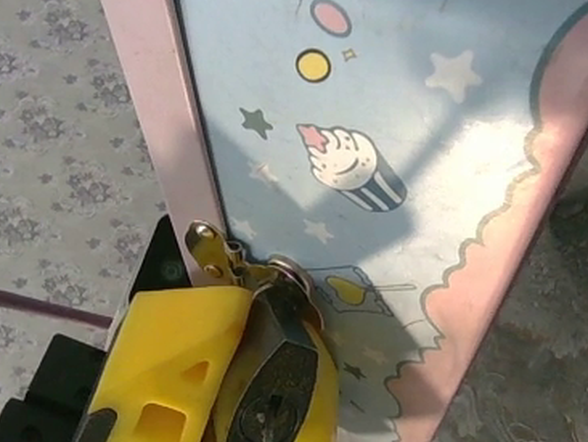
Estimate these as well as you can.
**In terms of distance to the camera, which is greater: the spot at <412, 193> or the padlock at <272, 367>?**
padlock at <272, 367>

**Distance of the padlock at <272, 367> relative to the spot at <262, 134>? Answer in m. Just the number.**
0.044

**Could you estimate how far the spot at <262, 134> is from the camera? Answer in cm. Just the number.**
10.6

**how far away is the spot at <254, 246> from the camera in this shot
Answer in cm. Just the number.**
13.7

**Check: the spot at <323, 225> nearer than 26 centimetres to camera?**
Yep

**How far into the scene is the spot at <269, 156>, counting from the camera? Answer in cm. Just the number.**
11.0

